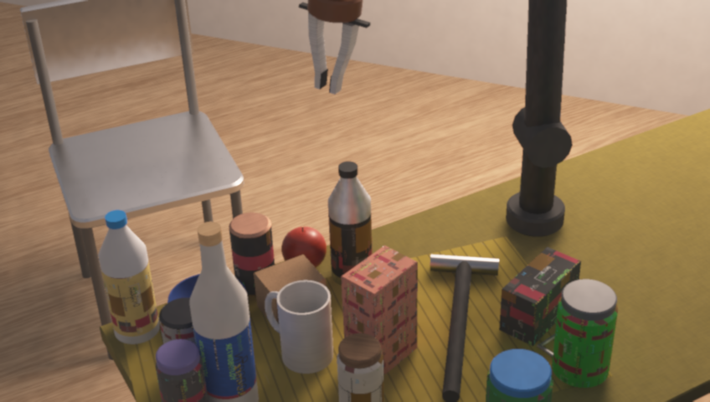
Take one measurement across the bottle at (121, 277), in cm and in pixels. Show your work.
Real size ≈ 6.7 cm
Opposite edges: (104, 281), (150, 272)
Size in the image = √((150 − 104)² + (281 − 272)²) = 47 px
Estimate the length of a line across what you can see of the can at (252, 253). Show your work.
Real size ≈ 6.5 cm
Opposite edges: (232, 256), (273, 251)
Size in the image = √((273 − 232)² + (256 − 251)²) = 41 px
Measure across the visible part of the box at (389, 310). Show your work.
Real size ≈ 11.2 cm
Opposite edges: (342, 310), (417, 310)
Size in the image = 417 − 342 = 75 px
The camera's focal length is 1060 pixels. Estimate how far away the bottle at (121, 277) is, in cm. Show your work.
Depth = focal length × real size / size in the image = 1060 × 6.7 / 47 = 151.1 cm
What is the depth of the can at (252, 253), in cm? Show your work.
Depth = focal length × real size / size in the image = 1060 × 6.5 / 41 = 168.0 cm
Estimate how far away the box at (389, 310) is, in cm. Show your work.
Depth = focal length × real size / size in the image = 1060 × 11.2 / 75 = 158.3 cm
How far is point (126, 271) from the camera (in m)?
1.53
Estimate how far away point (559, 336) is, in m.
1.47
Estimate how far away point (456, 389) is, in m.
1.47
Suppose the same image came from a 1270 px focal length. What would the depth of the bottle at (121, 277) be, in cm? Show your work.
Depth = focal length × real size / size in the image = 1270 × 6.7 / 47 = 181.0 cm
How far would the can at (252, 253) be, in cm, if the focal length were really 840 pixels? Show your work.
Depth = focal length × real size / size in the image = 840 × 6.5 / 41 = 133.2 cm
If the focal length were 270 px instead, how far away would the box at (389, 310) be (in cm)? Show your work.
Depth = focal length × real size / size in the image = 270 × 11.2 / 75 = 40.3 cm
